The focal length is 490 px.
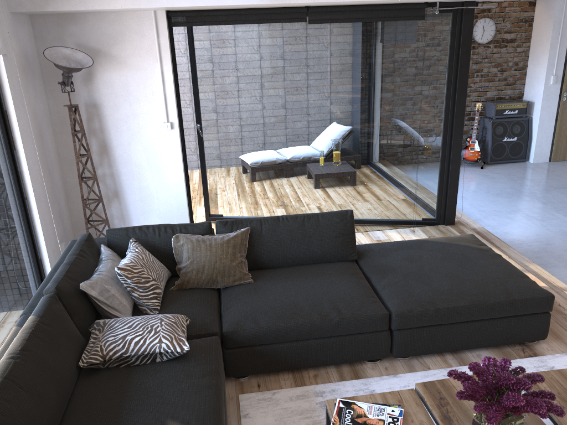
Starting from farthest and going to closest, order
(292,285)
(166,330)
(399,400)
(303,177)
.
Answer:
(303,177) → (292,285) → (166,330) → (399,400)

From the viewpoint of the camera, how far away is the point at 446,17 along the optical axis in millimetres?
4278

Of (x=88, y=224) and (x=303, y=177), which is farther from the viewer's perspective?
(x=303, y=177)

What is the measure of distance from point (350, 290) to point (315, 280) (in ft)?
0.81

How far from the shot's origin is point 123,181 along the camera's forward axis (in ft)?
13.7

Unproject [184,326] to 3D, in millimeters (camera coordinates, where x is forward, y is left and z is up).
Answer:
(2590, 521, -560)

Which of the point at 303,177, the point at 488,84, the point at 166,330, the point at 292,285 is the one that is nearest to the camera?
the point at 166,330

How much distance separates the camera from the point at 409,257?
3391 millimetres

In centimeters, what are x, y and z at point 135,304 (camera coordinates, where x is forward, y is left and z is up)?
(292, 88, -50)

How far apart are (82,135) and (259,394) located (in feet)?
7.85

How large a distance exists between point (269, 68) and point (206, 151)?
1.05 metres

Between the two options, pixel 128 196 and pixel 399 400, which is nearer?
pixel 399 400

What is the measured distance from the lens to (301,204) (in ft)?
16.7

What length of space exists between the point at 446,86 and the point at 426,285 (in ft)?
7.42

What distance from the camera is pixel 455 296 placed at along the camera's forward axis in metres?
2.90

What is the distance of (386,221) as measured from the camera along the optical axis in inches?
197

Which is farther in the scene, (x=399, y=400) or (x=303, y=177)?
(x=303, y=177)

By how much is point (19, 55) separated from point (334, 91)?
2.62 m

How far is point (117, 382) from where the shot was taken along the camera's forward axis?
226 centimetres

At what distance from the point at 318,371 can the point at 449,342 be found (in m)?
0.80

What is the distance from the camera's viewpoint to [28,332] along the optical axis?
213cm

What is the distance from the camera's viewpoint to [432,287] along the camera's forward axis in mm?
2989

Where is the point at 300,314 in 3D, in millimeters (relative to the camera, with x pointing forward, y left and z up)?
(2780, -96, -532)
